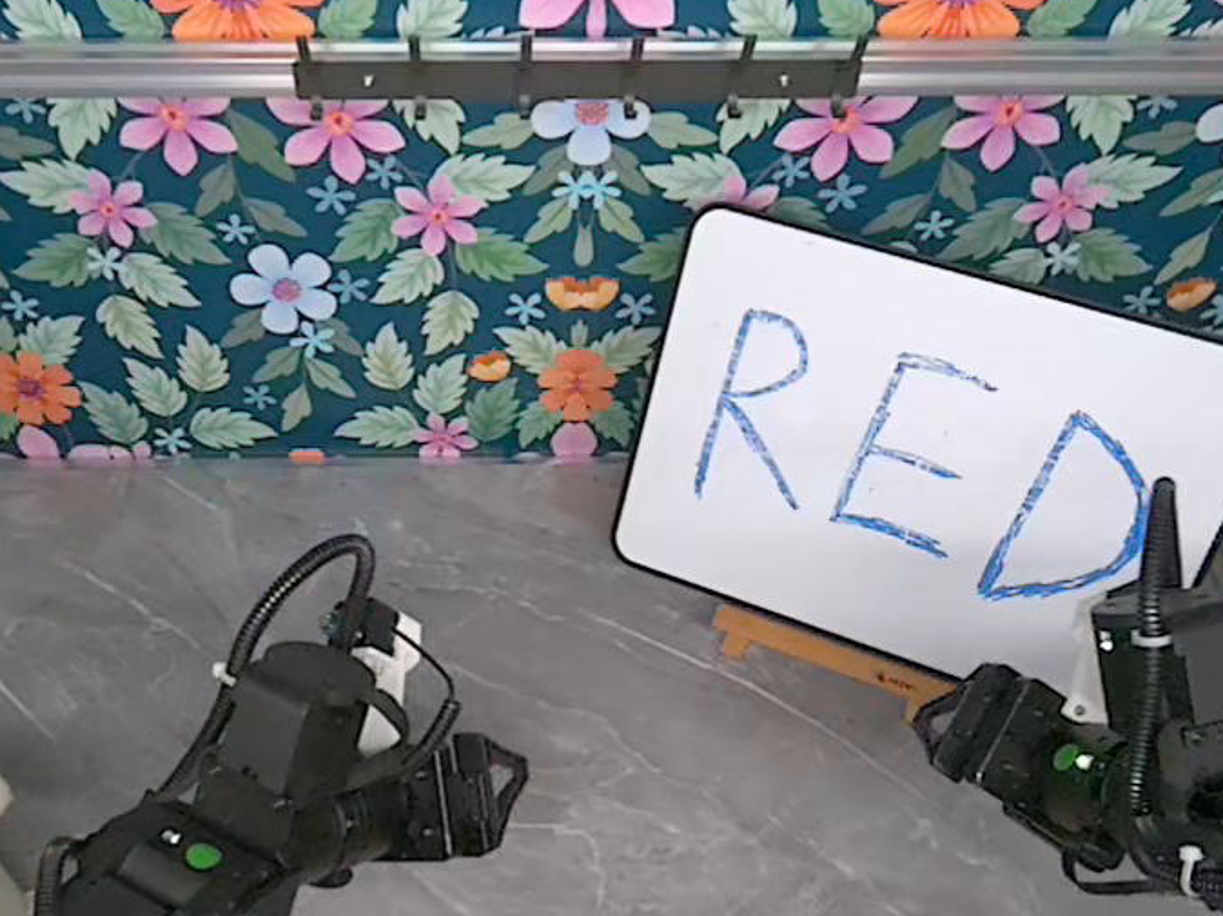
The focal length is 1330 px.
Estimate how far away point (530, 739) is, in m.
1.058
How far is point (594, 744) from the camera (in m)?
1.037
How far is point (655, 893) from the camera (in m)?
0.960
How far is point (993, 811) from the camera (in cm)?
100.9
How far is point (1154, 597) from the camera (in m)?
0.576
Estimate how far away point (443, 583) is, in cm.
114.9
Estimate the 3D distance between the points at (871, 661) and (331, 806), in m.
0.512
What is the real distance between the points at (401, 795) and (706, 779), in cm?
36.8
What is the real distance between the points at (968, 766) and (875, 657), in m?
0.339
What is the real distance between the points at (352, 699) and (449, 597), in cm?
50.4
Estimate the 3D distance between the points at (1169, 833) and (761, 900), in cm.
43.2
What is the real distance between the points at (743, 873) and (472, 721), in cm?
24.3
